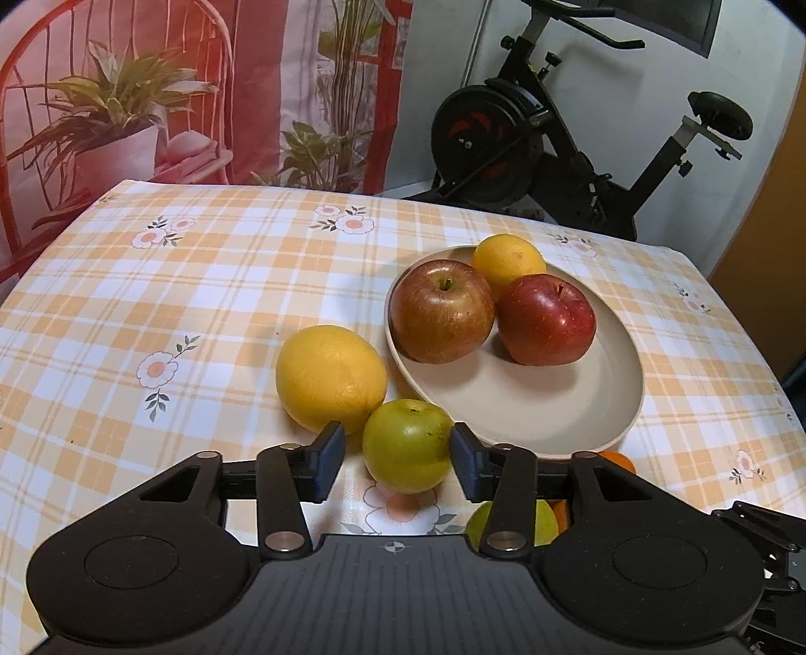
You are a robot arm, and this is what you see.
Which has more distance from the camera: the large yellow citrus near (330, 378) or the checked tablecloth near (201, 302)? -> the checked tablecloth
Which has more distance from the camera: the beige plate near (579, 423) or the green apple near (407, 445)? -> the beige plate
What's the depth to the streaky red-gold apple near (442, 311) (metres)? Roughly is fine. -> approximately 0.21 m
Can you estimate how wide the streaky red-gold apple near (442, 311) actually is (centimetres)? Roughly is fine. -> approximately 6 cm
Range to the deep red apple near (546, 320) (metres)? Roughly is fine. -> approximately 0.22 m
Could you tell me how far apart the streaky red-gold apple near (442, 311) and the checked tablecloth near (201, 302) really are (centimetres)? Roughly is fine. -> approximately 18 cm
